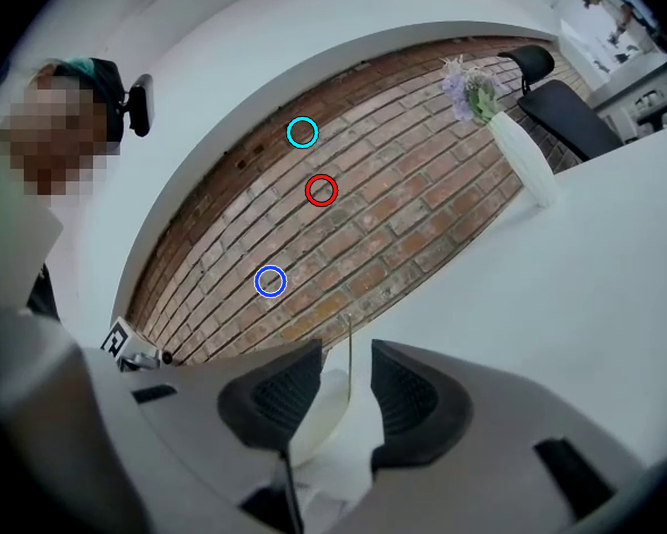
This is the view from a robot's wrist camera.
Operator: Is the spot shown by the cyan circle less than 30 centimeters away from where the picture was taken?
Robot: no
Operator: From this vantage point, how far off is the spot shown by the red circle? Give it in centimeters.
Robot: 45.0 centimeters
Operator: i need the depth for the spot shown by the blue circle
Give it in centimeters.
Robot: 49.2 centimeters
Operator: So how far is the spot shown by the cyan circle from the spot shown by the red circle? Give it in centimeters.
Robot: 21.8 centimeters
